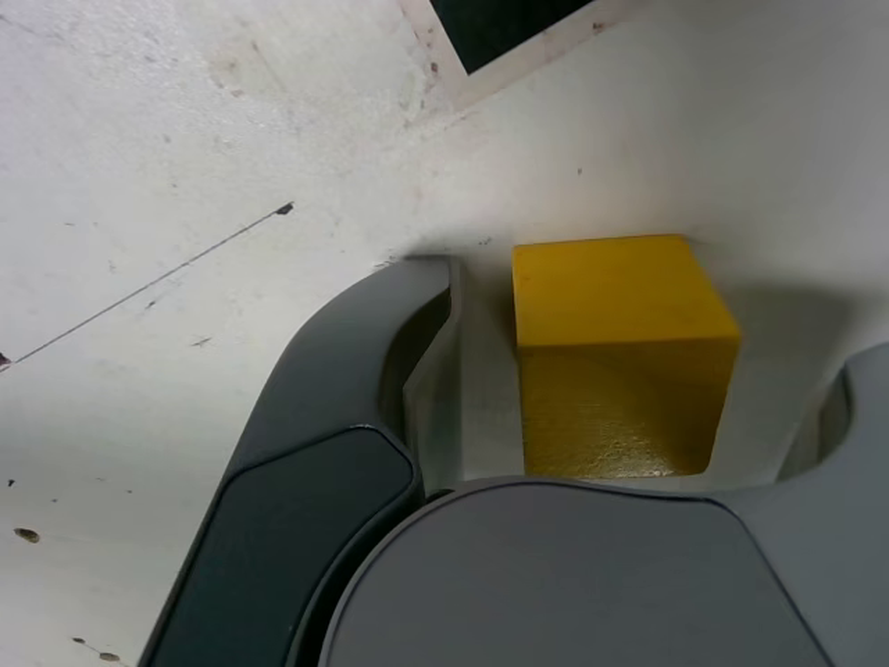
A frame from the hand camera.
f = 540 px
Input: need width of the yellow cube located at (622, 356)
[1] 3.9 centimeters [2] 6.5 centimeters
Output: [1] 3.9 centimeters
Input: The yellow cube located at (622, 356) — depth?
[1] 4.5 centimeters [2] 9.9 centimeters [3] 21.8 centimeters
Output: [2] 9.9 centimeters
